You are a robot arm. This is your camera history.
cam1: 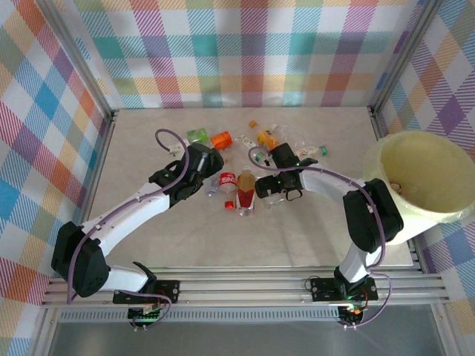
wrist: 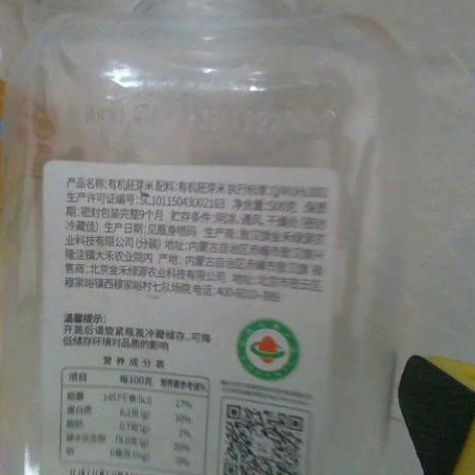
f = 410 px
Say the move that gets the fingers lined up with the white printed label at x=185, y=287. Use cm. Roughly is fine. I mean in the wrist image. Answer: 0 cm to the left, then 2 cm up
